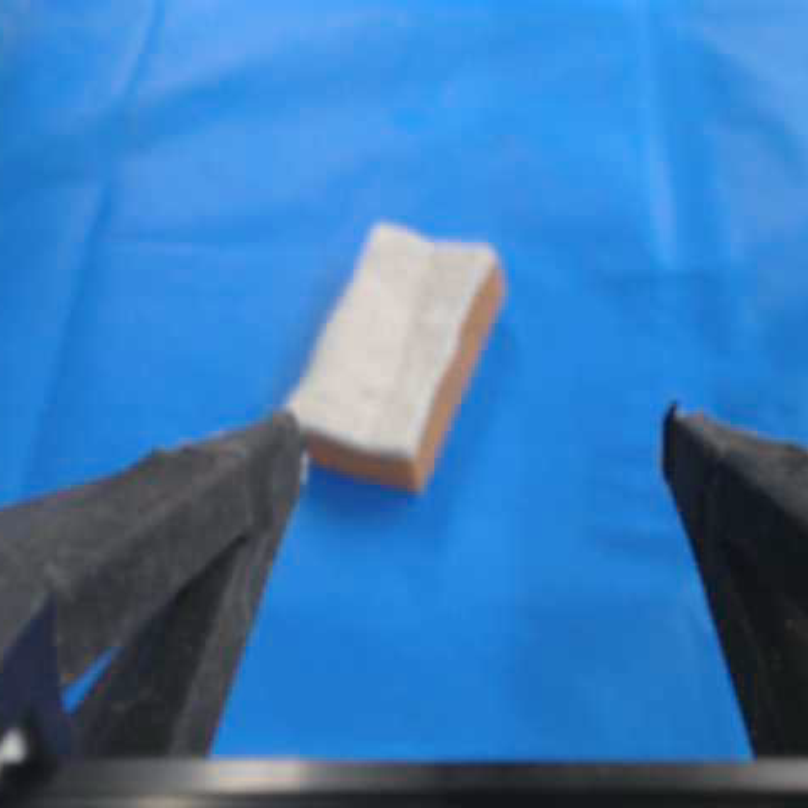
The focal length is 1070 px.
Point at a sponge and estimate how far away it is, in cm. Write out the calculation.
Pixel: (401, 354)
Edges: (344, 473), (440, 241)
Span in the image = sqrt((440 - 344)^2 + (473 - 241)^2) = 251 px
Physical span ≈ 10.6 cm
Depth = focal length * physical span / span in the image = 1070 * 10.6 / 251 = 45.2 cm
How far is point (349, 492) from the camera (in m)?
0.42
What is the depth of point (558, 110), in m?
0.53
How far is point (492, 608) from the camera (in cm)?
38.8
